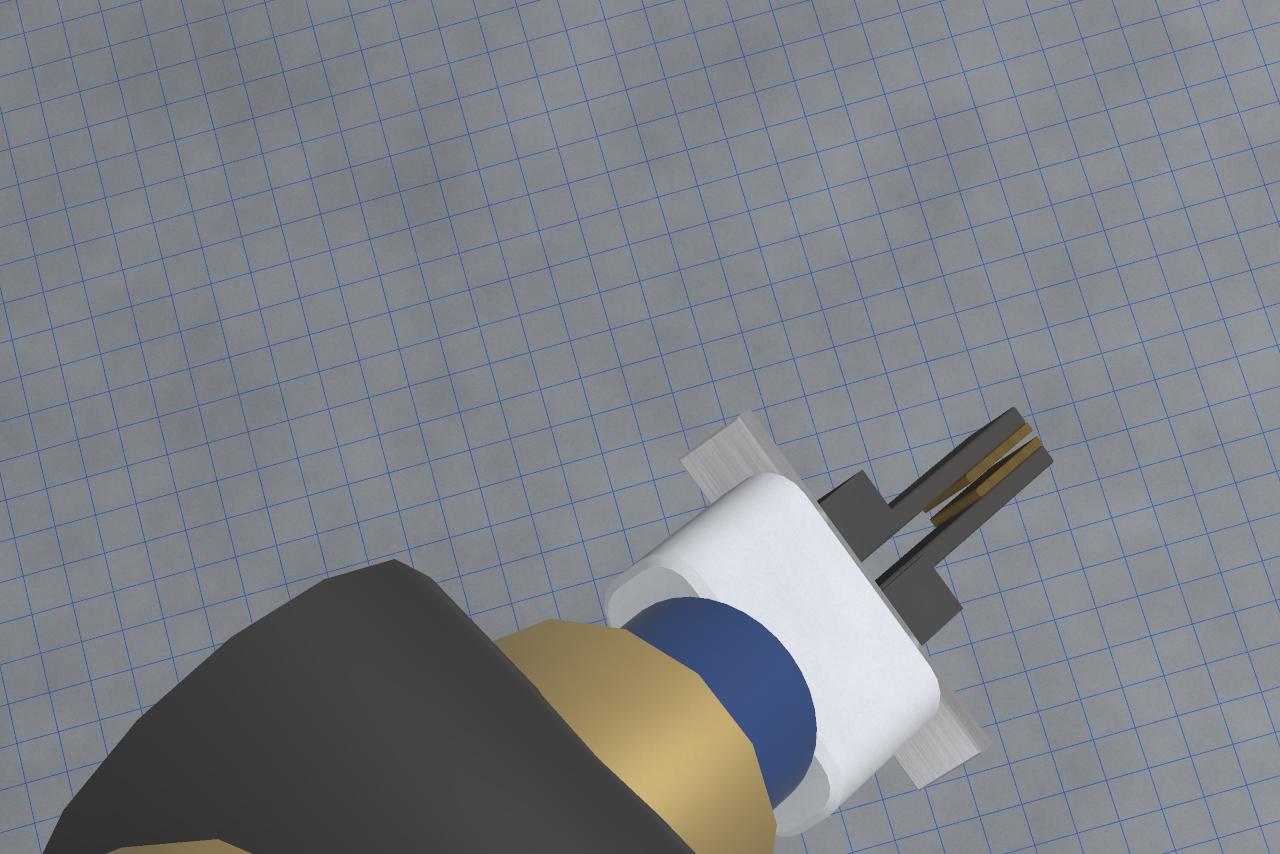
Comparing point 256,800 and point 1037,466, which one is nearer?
point 256,800

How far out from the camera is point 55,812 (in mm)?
1348

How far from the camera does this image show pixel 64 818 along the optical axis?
747 millimetres

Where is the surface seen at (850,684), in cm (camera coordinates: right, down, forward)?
(4.4, 5.4, 87.5)

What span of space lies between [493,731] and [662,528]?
618mm

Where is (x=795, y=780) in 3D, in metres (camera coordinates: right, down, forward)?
(0.032, 0.073, 0.851)

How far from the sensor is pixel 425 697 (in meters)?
0.75

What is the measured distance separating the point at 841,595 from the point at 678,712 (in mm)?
101

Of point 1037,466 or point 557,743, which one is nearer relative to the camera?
point 557,743

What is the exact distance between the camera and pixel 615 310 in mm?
1394

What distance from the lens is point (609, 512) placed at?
4.490 ft

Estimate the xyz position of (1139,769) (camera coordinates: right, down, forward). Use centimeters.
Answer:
(16.0, 10.9, 132.3)

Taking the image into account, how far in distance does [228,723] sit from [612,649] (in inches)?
3.71

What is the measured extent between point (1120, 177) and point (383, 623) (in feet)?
2.24

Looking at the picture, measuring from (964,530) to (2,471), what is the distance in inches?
21.07

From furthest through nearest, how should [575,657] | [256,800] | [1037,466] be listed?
[1037,466], [575,657], [256,800]

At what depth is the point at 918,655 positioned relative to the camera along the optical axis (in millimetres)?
896

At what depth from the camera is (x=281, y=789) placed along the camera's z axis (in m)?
0.73

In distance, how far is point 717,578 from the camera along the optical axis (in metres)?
0.86

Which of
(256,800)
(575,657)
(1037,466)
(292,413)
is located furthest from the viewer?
(292,413)

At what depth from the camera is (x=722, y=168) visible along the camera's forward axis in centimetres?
140.9

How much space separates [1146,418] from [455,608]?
0.61 metres
